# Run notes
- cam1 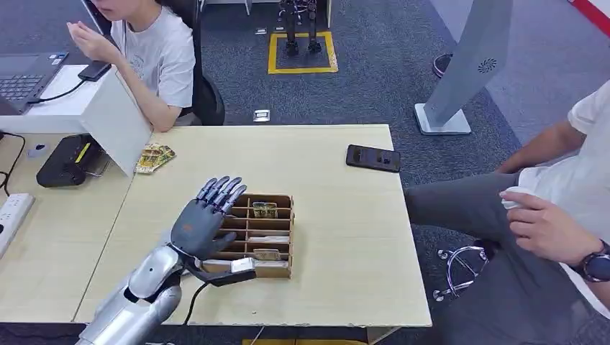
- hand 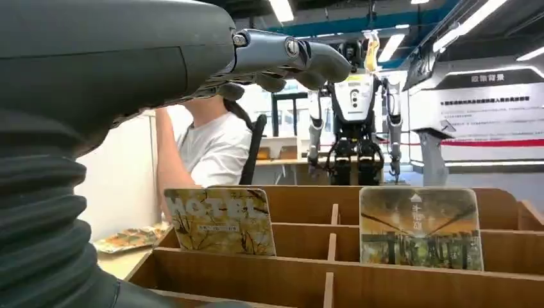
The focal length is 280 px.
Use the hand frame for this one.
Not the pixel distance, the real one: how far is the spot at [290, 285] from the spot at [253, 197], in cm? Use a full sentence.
The distance of the spot at [290, 285] from the spot at [253, 197] is about 4.2 cm.
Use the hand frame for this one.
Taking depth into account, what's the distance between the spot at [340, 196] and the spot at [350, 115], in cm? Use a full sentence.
From the spot at [340, 196] to the spot at [350, 115] it is 173.0 cm.
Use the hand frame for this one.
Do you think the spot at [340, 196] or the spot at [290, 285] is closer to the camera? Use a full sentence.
Comparing the spot at [340, 196] and the spot at [290, 285], the smaller distance from the camera belongs to the spot at [290, 285].
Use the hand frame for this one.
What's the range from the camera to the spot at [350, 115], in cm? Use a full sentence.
The camera sees the spot at [350, 115] at a depth of 180.3 cm.
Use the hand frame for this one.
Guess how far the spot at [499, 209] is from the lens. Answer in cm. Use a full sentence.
The distance between the lens and the spot at [499, 209] is 13.8 cm.
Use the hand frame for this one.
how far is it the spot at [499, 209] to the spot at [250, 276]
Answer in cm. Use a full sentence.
A straight line from the spot at [499, 209] to the spot at [250, 276] would be 12.9 cm long.
